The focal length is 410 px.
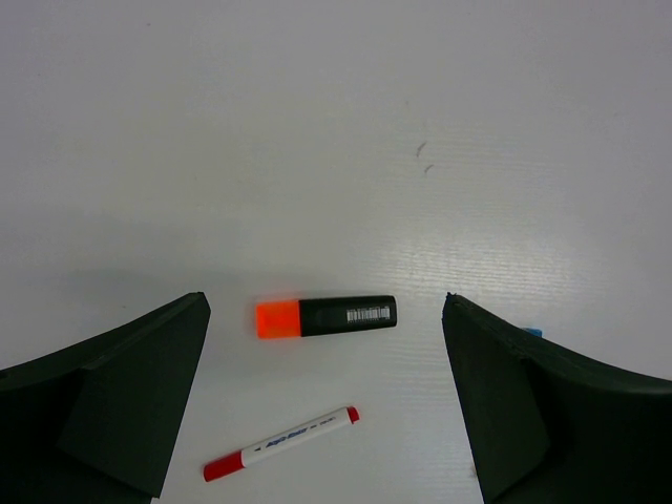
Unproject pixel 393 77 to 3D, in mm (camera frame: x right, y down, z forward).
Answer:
(43, -140, 327)

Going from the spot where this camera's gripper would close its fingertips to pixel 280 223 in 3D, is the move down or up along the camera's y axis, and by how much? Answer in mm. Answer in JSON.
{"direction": "up", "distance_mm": 41}

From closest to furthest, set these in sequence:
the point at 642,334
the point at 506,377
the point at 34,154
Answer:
1. the point at 506,377
2. the point at 34,154
3. the point at 642,334

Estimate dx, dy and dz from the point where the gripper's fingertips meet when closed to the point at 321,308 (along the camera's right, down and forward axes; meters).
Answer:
(-0.007, 0.022, 0.155)

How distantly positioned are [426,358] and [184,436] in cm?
19.3

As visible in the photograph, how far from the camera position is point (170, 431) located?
0.388 ft

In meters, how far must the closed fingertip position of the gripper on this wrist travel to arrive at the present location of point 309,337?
0.17

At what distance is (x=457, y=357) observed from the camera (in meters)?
0.13

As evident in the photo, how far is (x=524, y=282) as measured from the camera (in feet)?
1.07

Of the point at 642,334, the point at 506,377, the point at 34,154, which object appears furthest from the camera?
the point at 642,334

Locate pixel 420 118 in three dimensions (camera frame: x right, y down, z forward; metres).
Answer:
(0.064, -0.107, 0.327)

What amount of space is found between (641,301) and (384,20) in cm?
30.9

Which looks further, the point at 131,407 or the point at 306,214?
the point at 306,214

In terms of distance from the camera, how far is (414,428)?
317mm

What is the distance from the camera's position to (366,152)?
12.74 inches

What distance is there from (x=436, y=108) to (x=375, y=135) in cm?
5.4

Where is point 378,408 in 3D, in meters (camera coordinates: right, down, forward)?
(0.030, 0.121, 0.316)

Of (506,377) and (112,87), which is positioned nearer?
(506,377)

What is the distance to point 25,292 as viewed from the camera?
30.3 centimetres

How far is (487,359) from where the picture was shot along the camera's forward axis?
10.5 centimetres

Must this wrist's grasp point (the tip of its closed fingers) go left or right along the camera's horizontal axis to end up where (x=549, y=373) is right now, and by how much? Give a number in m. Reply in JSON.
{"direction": "right", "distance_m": 0.046}

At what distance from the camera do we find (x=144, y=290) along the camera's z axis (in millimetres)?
309

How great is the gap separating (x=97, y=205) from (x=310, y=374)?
0.21 metres

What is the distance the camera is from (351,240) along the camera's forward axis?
0.32 m

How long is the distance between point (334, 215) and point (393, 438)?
0.18 m

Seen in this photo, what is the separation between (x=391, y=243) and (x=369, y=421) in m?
0.14

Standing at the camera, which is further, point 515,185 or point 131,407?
point 515,185
